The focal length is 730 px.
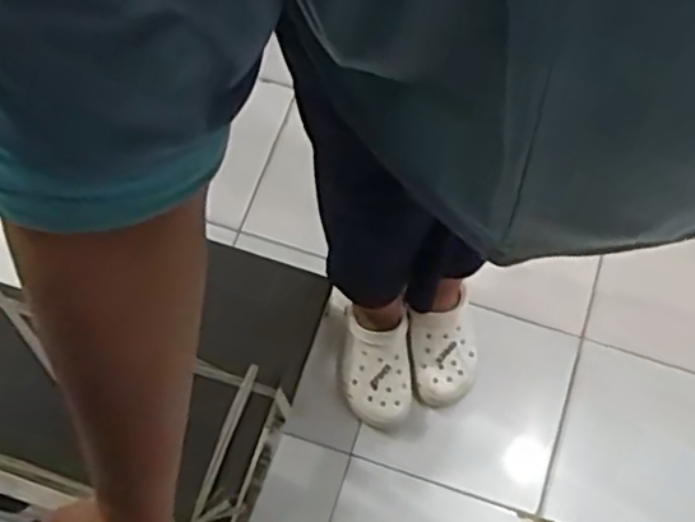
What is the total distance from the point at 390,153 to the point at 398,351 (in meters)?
0.745

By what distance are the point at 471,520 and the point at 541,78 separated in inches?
38.00

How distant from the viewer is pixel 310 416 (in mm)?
1104

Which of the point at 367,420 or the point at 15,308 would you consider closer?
the point at 15,308

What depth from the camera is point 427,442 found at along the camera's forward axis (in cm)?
112.6

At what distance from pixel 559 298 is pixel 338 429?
414 mm

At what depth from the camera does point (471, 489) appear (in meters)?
1.106

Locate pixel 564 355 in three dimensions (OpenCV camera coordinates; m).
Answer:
(0.346, 0.153, 1.167)

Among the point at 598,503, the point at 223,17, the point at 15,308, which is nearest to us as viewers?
the point at 223,17

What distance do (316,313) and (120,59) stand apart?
2.830 feet

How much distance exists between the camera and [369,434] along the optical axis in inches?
44.02

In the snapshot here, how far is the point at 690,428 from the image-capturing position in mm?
1134

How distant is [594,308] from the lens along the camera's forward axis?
1182mm

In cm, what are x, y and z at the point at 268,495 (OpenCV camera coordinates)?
(-11.6, 34.5, 105.1)

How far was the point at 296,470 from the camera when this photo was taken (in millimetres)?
1076

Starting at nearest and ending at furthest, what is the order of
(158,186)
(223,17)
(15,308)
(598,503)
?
(223,17) → (158,186) → (15,308) → (598,503)

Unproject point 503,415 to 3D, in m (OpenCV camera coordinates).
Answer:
(0.245, 0.244, 1.140)

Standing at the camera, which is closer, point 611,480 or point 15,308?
point 15,308

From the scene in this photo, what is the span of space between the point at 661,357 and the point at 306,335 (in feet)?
1.878

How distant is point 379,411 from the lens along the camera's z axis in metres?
1.087

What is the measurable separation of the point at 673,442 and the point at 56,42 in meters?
1.145

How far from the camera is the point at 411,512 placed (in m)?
1.092

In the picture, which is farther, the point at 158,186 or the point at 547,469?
the point at 547,469
